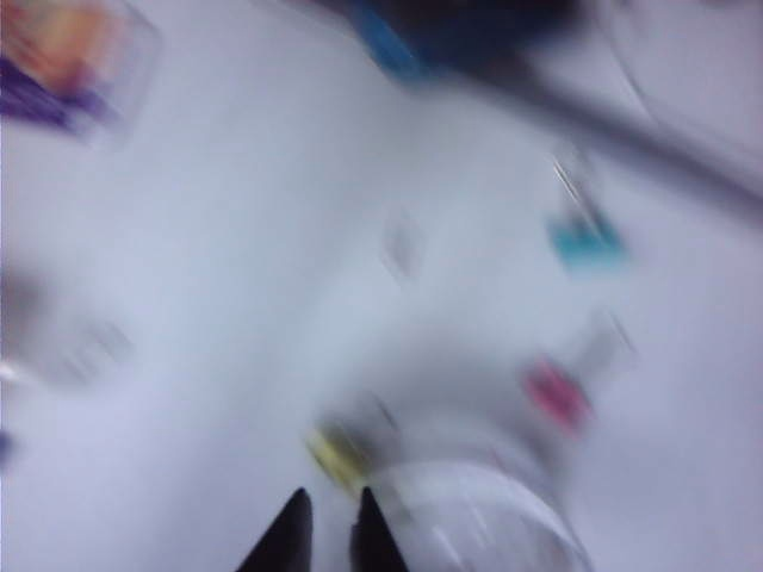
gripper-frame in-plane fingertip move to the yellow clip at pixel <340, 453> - left: 1.4 centimeters, then down: 10.1 centimeters
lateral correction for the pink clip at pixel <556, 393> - right
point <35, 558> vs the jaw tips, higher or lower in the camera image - lower
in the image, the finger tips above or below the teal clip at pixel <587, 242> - below
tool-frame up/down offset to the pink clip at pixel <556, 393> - down: 7.5 centimeters
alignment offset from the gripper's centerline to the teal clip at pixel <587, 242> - right: 9.3 centimeters, then down: 2.7 centimeters
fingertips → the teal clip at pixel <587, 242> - 18.0 centimeters
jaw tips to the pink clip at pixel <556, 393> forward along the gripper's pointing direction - 10.8 centimeters
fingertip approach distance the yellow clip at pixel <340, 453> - 9.7 centimeters
